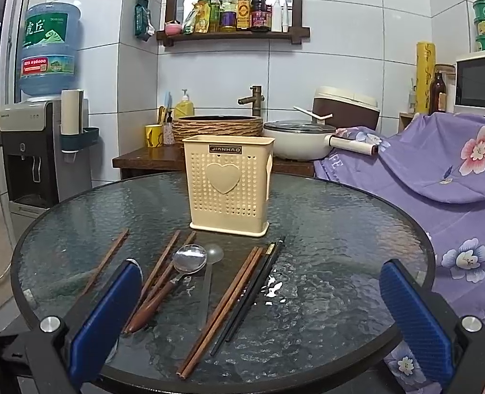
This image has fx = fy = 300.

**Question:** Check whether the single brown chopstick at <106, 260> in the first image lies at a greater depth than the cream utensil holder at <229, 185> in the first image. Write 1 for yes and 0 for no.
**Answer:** 0

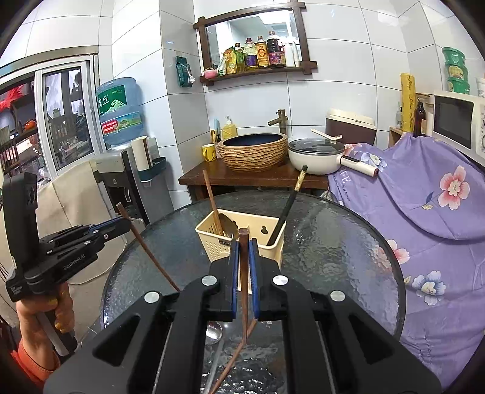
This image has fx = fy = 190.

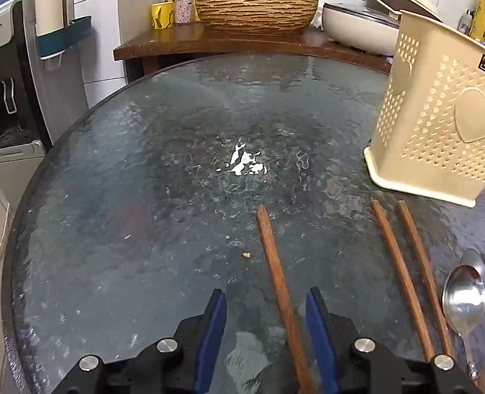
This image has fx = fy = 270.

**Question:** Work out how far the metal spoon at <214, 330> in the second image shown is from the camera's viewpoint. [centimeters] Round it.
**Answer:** 26cm

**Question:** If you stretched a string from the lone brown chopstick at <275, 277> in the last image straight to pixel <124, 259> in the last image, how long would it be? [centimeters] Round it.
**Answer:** 10cm

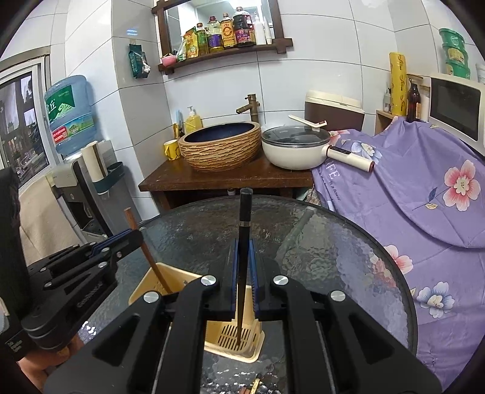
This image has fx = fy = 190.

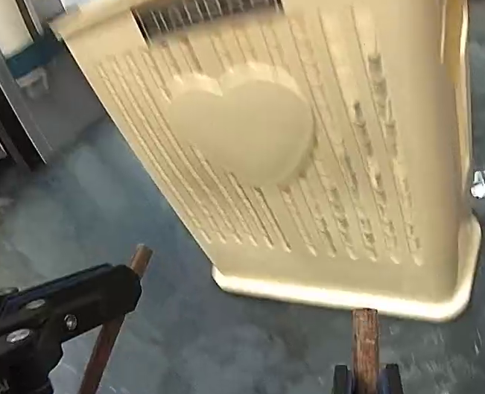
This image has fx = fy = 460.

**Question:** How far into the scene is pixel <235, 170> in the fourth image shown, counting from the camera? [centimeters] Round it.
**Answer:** 78cm

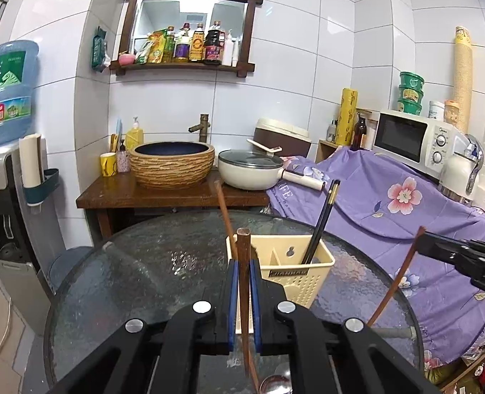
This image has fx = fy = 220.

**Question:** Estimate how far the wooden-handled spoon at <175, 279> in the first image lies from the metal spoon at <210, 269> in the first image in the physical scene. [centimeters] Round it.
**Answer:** 5cm

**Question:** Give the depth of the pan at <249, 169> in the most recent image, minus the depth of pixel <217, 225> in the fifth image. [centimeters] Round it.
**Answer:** 64cm

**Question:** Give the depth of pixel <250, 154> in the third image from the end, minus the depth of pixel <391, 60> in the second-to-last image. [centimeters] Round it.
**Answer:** 67cm

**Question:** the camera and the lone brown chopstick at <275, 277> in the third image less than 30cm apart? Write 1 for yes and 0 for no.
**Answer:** 1

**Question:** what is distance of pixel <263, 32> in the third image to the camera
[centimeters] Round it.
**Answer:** 68cm

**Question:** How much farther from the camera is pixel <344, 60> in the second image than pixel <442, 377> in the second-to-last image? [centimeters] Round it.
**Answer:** 65cm

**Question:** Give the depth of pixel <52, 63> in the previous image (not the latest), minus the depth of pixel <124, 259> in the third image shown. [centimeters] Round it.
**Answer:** 68cm

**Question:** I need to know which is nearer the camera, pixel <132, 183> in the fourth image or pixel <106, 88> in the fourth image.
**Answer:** pixel <106, 88> in the fourth image

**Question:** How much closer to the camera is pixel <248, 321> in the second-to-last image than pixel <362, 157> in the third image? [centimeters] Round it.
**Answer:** 4cm

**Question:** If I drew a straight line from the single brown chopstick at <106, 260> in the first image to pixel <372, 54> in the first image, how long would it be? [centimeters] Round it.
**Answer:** 149cm

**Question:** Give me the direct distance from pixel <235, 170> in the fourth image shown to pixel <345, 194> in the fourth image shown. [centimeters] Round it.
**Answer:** 45cm

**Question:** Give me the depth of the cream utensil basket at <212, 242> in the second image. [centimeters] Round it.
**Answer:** 31cm

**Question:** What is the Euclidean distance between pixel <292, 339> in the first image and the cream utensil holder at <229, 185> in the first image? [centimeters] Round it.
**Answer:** 27cm

